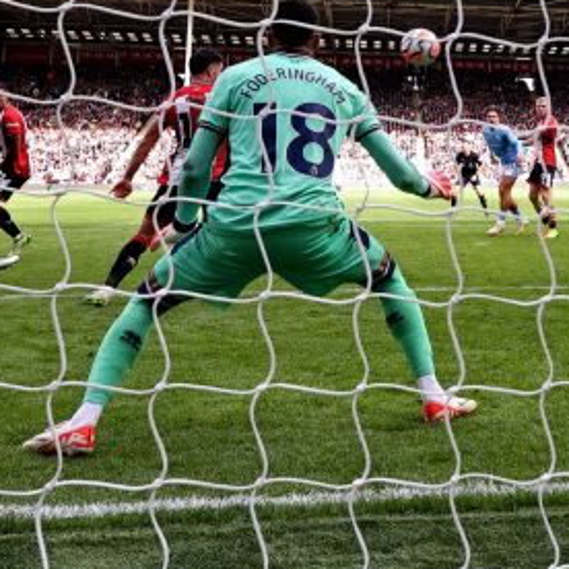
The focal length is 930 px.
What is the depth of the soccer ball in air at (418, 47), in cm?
386.3
